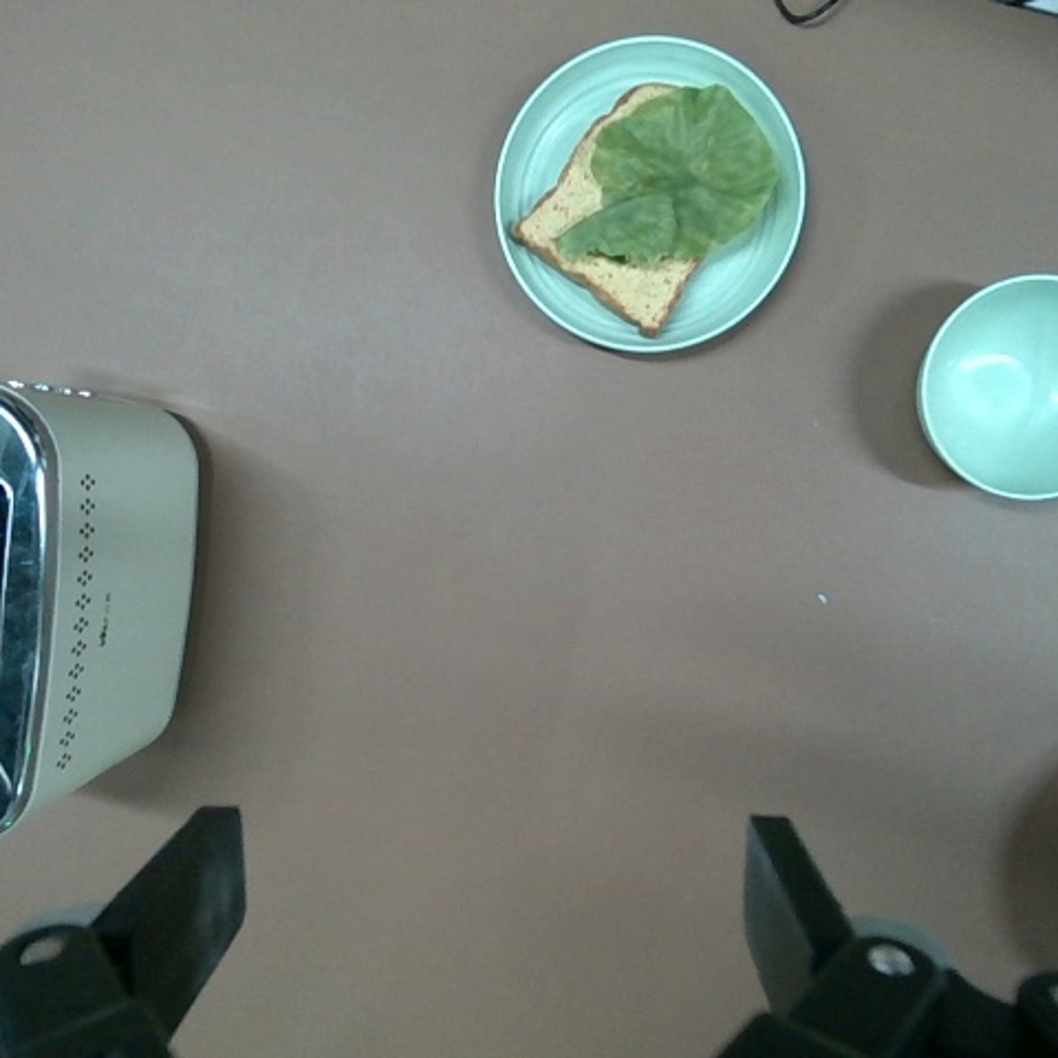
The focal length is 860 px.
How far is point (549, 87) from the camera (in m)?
0.555
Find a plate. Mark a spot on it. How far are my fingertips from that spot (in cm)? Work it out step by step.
Where the fingertips would meet: pixel (495, 861), depth ≈ 16.4 cm
Plate: pixel (583, 89), depth ≈ 56.0 cm
Ahead = object depth − fingertip depth = 56.0 − 16.4 = 39.6 cm
Right of the fingertips ≈ 3.3 cm
Down from the fingertips ≈ -35.8 cm
Distance = √(ahead² + right² + down²) = √(39.6² + 3.3² + (-35.8)²) = 53.5 cm
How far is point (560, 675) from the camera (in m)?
0.600
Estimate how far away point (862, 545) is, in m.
0.580
